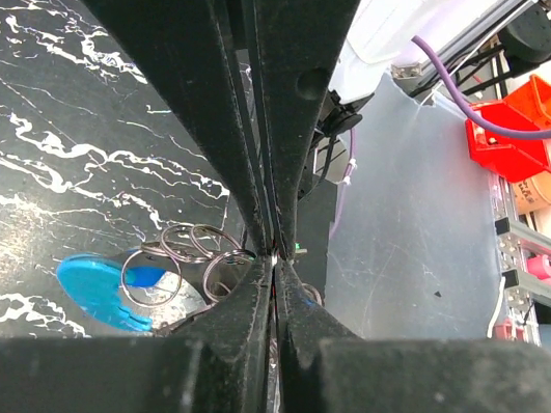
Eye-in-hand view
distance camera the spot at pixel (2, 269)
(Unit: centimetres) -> 35.8 centimetres
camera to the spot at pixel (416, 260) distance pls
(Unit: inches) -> 24.9 inches
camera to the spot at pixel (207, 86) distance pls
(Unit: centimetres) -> 8.9 centimetres
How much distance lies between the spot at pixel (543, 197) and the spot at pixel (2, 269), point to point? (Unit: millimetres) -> 2469 millimetres
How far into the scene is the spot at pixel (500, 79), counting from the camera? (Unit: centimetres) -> 170.7 centimetres
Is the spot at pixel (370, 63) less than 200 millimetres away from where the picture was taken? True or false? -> false
